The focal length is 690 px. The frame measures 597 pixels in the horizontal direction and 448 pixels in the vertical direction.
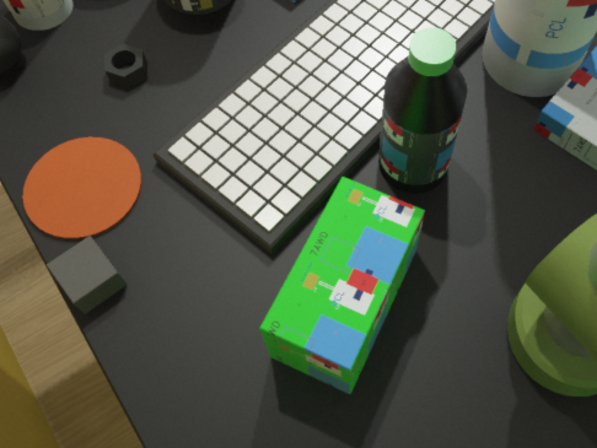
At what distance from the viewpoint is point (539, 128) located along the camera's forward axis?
567mm

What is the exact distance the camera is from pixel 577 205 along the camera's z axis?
54.3 cm

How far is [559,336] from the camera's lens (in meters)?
0.451

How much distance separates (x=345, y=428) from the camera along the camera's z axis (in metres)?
0.483

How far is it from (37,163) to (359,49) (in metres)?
0.284

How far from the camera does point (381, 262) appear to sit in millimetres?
457

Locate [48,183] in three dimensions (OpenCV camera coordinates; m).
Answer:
(-0.199, -0.033, 0.578)

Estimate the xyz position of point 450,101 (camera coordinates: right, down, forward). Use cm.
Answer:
(10.2, -8.3, 45.7)

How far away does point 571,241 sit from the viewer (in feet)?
1.302

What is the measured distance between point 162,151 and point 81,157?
6.9cm

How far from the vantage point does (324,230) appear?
0.470 metres

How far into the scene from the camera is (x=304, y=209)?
54.2cm

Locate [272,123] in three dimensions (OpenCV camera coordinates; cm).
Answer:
(-2.1, -8.3, 57.4)

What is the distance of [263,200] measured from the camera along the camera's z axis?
1.785ft
